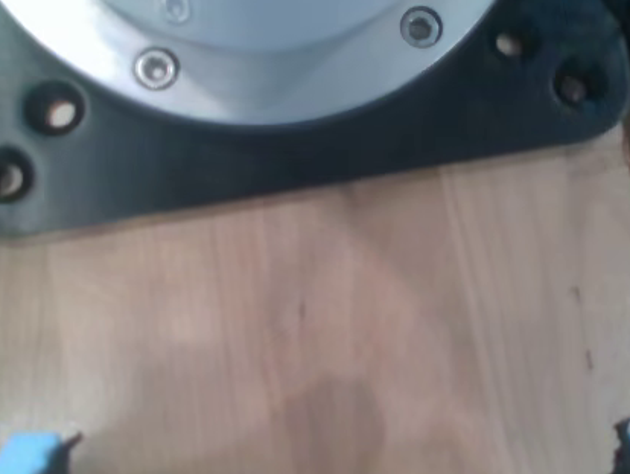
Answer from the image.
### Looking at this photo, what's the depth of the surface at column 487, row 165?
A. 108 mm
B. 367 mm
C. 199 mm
C

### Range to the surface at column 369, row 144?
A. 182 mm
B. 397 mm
A

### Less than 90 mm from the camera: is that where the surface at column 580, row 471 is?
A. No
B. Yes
A

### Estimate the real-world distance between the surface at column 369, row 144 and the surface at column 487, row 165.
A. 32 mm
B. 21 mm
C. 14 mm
A

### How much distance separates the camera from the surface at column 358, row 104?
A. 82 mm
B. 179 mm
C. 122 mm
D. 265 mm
B

